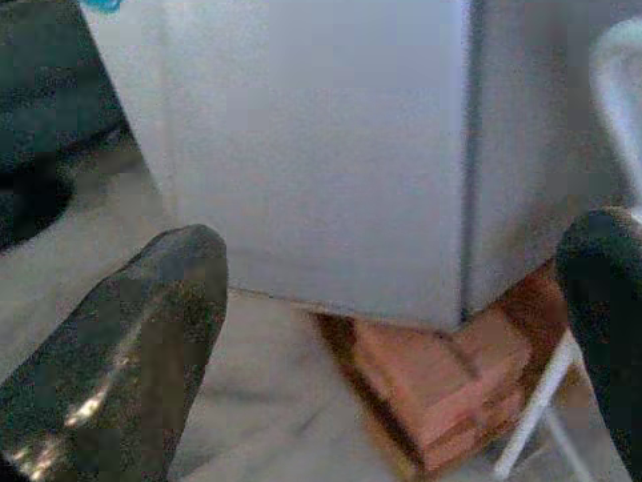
The range from the camera to pixel [476, 24] is 473mm.
The camera's distance to pixel [136, 276] comes out to 77mm.
Pixel [69, 408] and pixel [630, 285] sit about 73mm from each other.
